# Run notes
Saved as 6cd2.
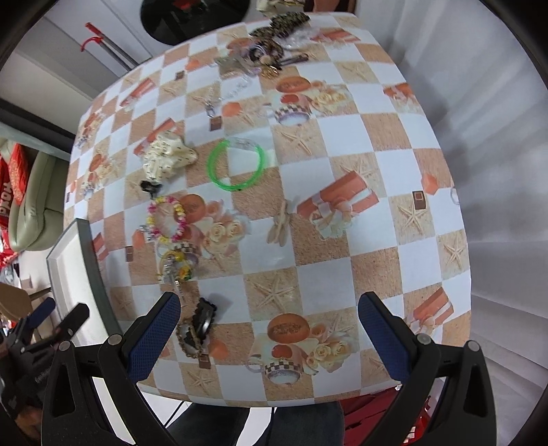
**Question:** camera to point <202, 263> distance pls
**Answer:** 10.6 inches

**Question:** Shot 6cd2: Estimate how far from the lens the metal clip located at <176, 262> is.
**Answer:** 10.8 inches

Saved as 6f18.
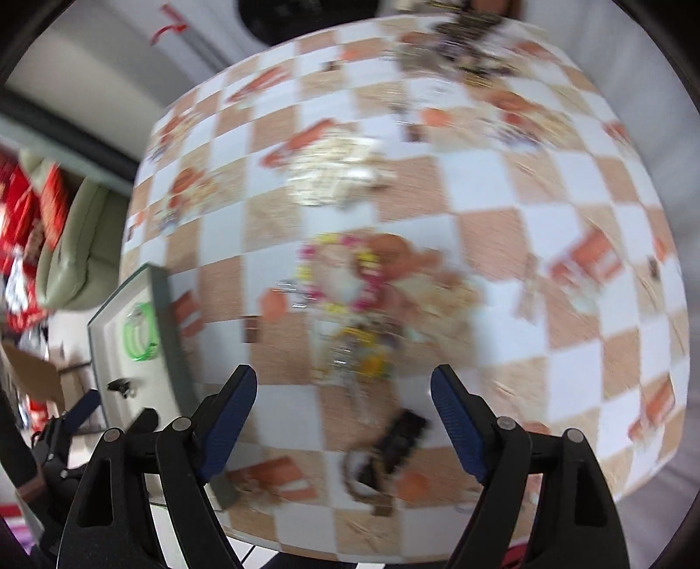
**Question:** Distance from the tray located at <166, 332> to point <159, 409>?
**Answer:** 4.3 inches

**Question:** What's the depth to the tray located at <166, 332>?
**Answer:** 9.8 inches

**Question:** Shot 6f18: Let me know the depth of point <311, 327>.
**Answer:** 9.0 inches

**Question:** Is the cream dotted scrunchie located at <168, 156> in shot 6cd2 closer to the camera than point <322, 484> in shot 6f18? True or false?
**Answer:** false

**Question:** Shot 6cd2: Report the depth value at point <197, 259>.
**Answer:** 10.7 inches

